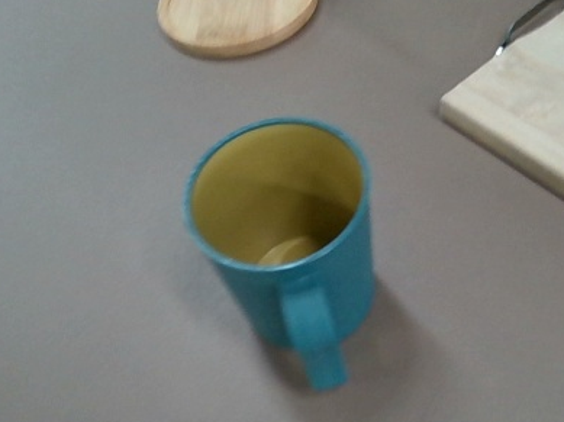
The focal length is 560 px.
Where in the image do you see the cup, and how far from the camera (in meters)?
(279, 237), 0.332 meters

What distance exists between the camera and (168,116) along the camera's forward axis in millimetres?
436

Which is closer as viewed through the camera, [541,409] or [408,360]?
[541,409]

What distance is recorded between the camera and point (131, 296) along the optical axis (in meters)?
0.345

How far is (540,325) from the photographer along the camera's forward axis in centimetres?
28.2

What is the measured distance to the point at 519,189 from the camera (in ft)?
1.104

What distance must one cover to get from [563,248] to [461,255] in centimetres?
5.7

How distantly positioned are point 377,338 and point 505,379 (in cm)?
6.9

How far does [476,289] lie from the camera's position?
303 mm

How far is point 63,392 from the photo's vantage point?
315mm

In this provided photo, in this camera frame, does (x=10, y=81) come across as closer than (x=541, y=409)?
No

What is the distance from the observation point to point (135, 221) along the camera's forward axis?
14.99 inches

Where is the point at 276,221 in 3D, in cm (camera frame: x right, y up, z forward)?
(-0.3, -0.6, 32.2)

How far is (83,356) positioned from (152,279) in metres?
0.059

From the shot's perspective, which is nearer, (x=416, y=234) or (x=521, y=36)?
(x=416, y=234)

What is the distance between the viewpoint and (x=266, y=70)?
44.8 cm

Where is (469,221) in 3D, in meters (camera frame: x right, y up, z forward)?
(0.112, -0.006, 0.330)

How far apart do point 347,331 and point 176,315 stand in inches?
4.07
